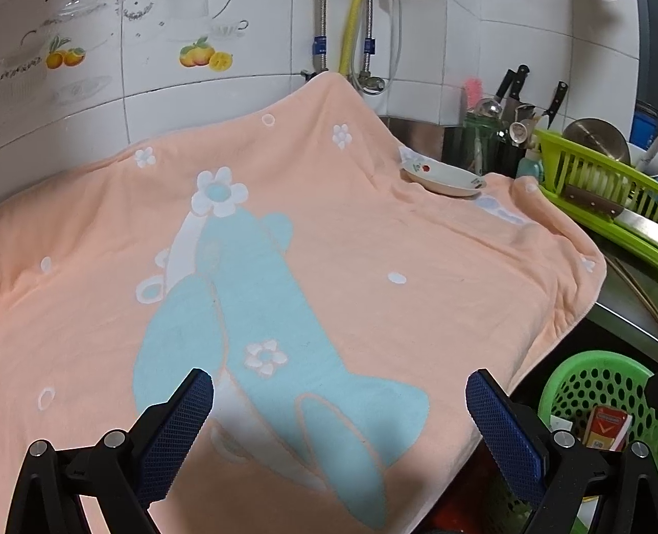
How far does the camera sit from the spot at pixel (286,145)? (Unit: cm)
53.6 centimeters.
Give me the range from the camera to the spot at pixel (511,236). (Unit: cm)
42.9 centimeters.
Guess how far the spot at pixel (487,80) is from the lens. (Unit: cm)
71.6 centimeters.
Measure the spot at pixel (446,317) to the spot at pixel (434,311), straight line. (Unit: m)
0.014 meters.
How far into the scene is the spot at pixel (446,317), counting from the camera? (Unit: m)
0.289 meters.
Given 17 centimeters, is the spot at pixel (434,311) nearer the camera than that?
Nope.
